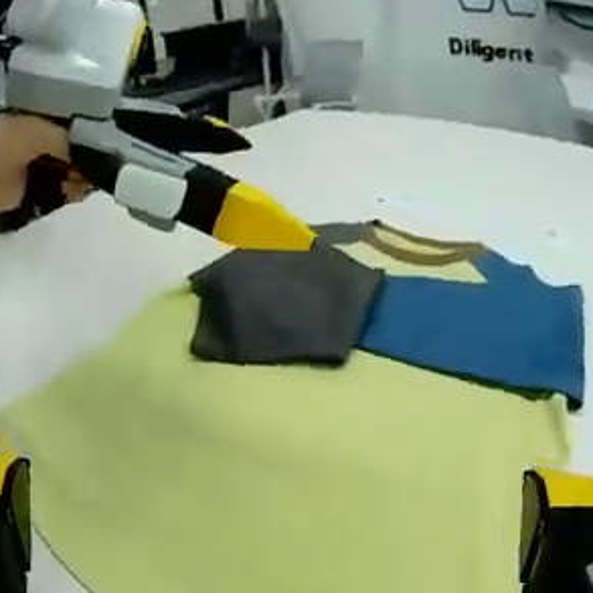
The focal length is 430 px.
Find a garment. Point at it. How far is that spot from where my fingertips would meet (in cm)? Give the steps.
Where the fingertips would meet: pixel (304, 447), depth ≈ 12.8 cm
Garment: pixel (274, 304), depth ≈ 36.1 cm
Ahead = object depth − fingertip depth = 36.1 − 12.8 = 23.3 cm
Right of the fingertips ≈ -0.6 cm
Down from the fingertips ≈ -2.9 cm
Total distance = √(ahead² + right² + down²) = √(23.3² + (-0.6)² + (-2.9)²) = 23.5 cm
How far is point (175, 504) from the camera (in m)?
0.21
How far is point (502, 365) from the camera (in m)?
0.27
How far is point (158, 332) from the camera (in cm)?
34.8
